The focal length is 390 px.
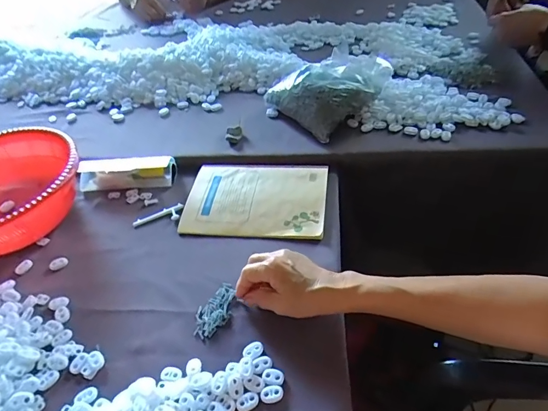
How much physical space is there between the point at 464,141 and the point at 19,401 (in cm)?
67.9

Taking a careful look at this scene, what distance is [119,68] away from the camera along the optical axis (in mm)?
892

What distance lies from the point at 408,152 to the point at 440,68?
0.30 metres

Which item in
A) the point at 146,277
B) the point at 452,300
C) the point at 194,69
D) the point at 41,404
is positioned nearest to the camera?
the point at 452,300

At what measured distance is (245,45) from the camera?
94.8 centimetres

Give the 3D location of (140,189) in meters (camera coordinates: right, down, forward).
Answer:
(-0.221, -0.026, 0.659)

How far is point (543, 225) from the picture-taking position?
74.0 centimetres

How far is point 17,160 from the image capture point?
70.0cm

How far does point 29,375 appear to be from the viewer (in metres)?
0.44

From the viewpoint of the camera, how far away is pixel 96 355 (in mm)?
443

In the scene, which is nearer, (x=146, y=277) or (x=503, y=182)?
(x=146, y=277)

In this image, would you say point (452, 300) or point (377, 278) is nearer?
point (452, 300)

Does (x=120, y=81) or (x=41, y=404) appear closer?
(x=41, y=404)

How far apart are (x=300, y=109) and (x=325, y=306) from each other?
383 mm

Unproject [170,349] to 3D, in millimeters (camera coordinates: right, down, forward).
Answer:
(-114, 160, 442)

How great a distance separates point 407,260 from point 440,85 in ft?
1.27

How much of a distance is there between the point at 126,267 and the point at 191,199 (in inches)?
5.32

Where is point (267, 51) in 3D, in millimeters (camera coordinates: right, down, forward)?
(-14, -370, 940)

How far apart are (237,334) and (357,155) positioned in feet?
1.14

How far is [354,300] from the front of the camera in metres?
0.40

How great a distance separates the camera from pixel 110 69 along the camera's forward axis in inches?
35.47

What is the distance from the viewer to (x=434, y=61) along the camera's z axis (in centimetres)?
82.8

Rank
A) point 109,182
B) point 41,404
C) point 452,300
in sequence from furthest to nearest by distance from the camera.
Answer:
point 109,182 → point 41,404 → point 452,300
